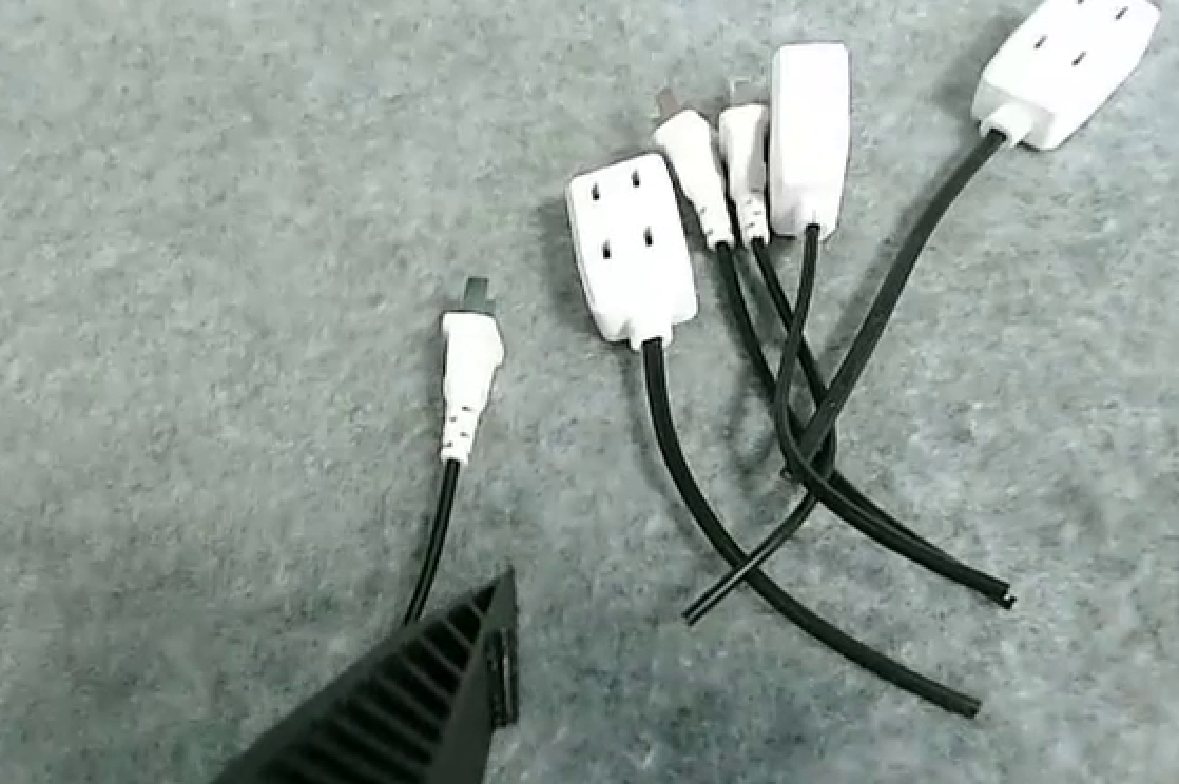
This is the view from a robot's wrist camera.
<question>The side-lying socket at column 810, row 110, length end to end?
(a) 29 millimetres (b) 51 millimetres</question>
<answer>(b)</answer>
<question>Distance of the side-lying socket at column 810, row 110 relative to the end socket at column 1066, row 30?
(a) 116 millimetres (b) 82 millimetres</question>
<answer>(b)</answer>
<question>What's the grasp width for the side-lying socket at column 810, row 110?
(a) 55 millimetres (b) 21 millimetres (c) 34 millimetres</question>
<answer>(b)</answer>
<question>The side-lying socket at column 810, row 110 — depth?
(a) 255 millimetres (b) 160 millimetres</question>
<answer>(a)</answer>
